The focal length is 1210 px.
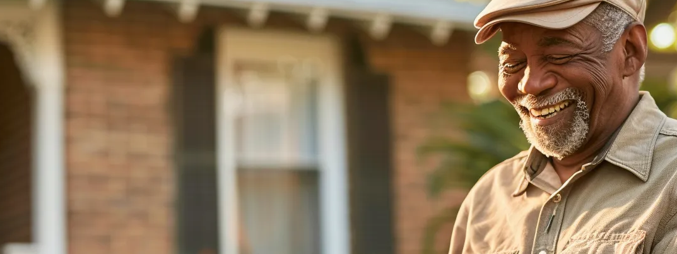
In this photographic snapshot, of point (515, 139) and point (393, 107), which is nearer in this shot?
point (515, 139)

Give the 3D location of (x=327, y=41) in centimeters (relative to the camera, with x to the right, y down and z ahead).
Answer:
(-10, -72, 1021)

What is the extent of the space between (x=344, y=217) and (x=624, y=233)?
7.71 meters

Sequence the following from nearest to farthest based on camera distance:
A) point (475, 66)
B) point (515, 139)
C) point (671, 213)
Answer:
point (671, 213)
point (515, 139)
point (475, 66)

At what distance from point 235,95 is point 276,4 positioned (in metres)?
1.05

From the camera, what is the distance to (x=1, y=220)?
9991mm

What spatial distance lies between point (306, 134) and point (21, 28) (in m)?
2.57

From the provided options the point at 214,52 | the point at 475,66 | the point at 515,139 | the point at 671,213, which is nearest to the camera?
the point at 671,213

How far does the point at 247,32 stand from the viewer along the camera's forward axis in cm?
991

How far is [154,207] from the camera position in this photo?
9.27m

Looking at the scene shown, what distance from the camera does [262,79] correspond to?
33.1ft

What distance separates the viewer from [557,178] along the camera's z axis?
109 inches

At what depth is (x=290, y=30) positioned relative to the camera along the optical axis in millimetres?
10050

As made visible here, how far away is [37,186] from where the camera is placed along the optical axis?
29.5 ft

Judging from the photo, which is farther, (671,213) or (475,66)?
(475,66)

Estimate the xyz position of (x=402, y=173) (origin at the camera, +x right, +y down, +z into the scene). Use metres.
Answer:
(0.54, 0.40, 10.32)

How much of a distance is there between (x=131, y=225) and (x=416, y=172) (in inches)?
101

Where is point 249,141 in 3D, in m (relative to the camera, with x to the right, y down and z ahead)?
(-0.73, 0.12, 9.95)

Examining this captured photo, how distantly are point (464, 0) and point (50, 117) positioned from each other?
4085 mm

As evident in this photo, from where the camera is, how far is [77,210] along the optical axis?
8949 millimetres

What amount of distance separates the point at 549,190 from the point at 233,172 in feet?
23.7

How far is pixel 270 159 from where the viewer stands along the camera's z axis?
998 cm

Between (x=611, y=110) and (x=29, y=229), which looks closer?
(x=611, y=110)
